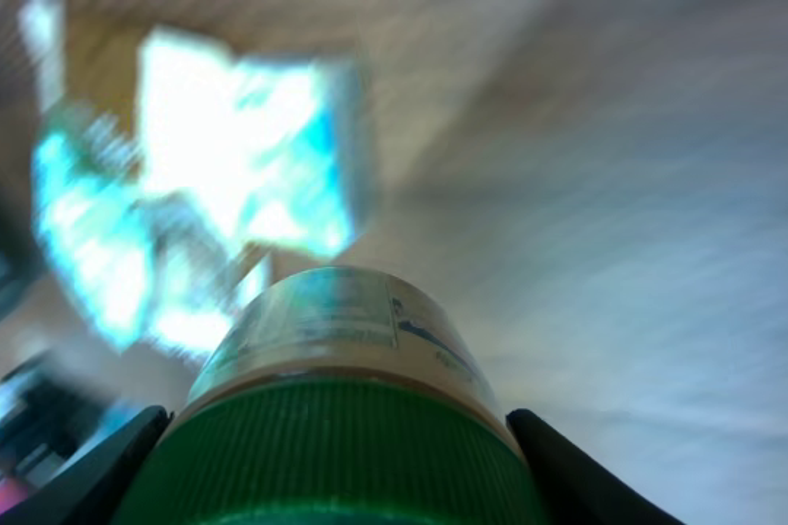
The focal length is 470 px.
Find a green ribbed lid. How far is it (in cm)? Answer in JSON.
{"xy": [317, 449], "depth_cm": 5.9}
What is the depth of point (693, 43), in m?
0.118
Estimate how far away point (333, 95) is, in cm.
16.6
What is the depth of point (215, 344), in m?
0.295
